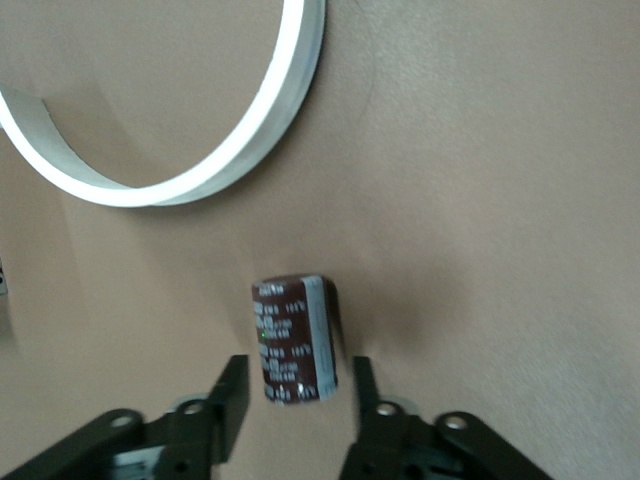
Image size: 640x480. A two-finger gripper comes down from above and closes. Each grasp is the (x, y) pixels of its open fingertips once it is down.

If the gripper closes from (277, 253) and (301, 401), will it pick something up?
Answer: Yes

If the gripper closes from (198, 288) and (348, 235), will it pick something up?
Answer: No

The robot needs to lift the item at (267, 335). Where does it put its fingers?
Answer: [[252, 329], [363, 324]]

